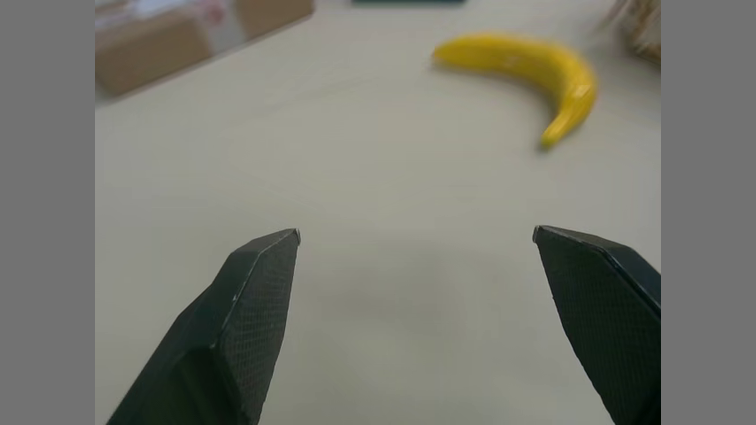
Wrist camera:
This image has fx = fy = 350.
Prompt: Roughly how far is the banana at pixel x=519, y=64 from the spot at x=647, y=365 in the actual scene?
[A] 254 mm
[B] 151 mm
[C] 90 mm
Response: A

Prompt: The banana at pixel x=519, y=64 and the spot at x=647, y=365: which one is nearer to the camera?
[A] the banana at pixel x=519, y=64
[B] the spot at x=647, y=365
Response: B

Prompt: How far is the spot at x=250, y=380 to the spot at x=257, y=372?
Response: 3 mm

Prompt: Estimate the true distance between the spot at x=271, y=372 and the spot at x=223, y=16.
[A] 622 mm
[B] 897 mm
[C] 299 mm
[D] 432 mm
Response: D

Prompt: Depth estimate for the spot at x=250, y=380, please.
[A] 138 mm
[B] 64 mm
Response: B

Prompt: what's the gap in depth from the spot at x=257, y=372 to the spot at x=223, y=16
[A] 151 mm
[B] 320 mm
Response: B

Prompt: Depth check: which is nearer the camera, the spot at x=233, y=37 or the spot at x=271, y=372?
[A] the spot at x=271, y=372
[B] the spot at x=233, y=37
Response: A

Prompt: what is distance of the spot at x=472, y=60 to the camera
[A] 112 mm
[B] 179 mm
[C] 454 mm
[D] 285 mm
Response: D

